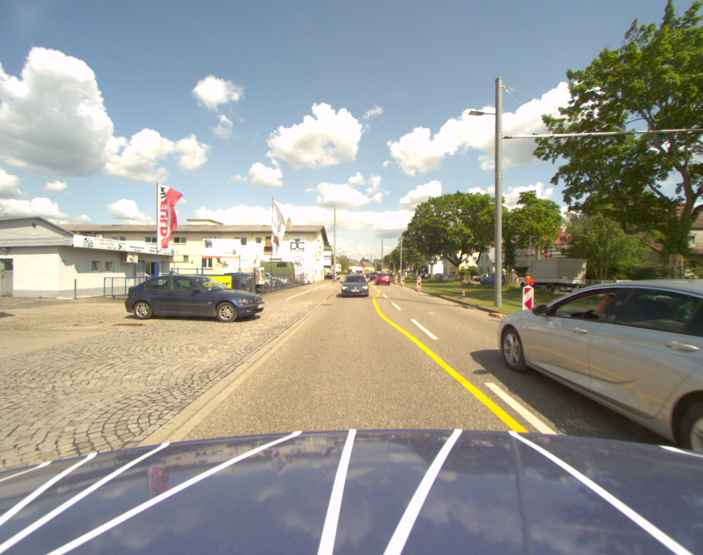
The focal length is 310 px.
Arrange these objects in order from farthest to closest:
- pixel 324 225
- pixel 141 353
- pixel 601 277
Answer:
1. pixel 324 225
2. pixel 601 277
3. pixel 141 353

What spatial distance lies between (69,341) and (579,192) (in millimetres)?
25815

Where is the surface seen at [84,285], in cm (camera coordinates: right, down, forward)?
(-1505, 44, 1766)

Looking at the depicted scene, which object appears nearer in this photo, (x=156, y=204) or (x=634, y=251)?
(x=156, y=204)

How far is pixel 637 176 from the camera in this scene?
18551 mm

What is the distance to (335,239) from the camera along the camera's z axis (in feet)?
163

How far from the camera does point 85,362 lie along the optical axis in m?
5.60

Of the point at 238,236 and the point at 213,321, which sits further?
the point at 238,236

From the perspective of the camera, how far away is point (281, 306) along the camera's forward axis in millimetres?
14686

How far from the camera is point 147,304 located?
374 inches

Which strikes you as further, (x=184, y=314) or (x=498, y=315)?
(x=498, y=315)

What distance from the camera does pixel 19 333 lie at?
8213 millimetres

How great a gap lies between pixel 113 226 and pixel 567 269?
193 ft

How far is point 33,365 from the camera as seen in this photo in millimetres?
5462

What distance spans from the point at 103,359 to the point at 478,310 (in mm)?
13127

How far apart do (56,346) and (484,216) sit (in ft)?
103

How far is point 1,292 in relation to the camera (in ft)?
53.2

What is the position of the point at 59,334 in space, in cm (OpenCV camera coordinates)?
(-752, 147, 809)

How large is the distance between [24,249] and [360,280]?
18.6 metres

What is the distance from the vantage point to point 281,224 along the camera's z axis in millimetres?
21891

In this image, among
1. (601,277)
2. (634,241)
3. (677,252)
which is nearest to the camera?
(677,252)

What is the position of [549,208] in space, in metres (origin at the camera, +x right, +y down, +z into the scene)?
(18.71, -6.49, 29.22)

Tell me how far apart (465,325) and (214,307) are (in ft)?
25.6
